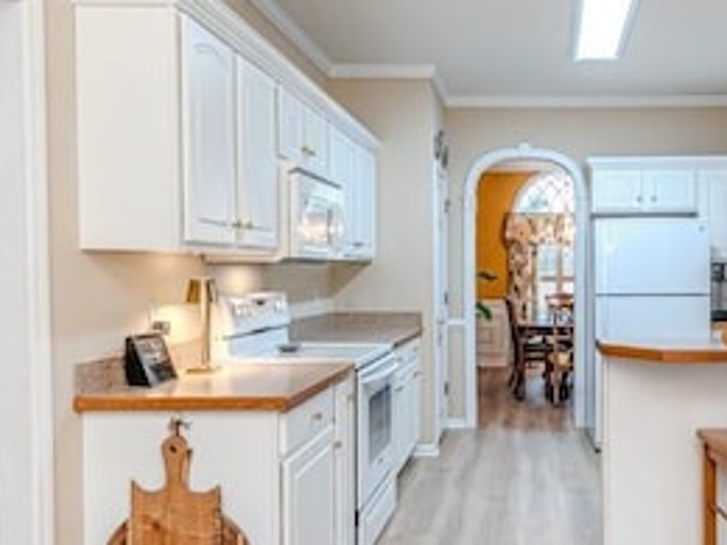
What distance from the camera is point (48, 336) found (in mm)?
2566

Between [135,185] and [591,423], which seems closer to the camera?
[135,185]

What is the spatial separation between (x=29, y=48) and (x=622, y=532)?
7.91ft

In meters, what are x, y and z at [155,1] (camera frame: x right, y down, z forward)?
(-0.62, -0.84, 2.73)

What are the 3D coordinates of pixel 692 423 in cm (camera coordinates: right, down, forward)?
(116, 53, 272)

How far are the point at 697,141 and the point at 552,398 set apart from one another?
2886 millimetres

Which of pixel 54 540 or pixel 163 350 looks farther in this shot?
pixel 163 350

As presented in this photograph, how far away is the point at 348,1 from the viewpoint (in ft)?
14.7

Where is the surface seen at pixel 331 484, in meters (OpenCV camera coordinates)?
(-0.11, 0.85, 3.31)

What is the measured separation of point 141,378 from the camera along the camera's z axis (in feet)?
9.59

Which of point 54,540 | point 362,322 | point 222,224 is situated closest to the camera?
point 54,540

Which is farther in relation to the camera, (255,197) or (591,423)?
(591,423)

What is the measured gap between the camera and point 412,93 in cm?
595

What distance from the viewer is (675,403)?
8.96ft

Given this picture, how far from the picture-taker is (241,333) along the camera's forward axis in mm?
3897

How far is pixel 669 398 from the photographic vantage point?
2732 mm

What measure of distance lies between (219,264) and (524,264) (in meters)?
7.35

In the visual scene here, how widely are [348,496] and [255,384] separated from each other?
91 centimetres

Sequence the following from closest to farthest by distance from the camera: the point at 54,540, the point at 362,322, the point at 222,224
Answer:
the point at 54,540 < the point at 222,224 < the point at 362,322

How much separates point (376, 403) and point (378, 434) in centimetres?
16

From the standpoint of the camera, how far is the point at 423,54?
550 centimetres

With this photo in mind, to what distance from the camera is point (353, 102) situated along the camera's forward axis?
6029mm

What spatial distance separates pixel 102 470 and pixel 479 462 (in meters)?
3.24
